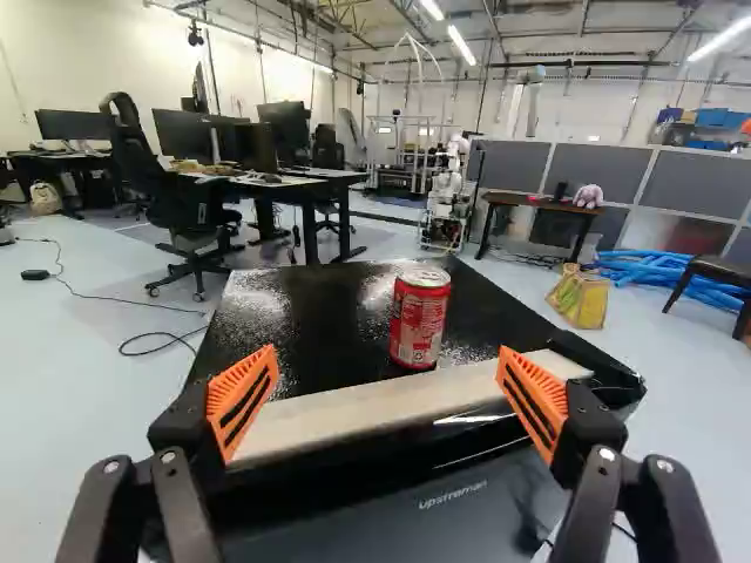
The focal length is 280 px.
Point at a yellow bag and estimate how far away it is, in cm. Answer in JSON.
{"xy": [581, 296], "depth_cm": 189.7}
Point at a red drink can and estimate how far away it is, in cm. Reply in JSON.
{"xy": [418, 319], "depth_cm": 27.8}
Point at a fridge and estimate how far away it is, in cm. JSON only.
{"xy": [335, 307], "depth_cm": 43.0}
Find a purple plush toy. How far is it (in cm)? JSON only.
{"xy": [588, 196], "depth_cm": 258.1}
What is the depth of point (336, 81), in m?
6.855
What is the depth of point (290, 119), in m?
2.214
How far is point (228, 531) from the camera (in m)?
0.199
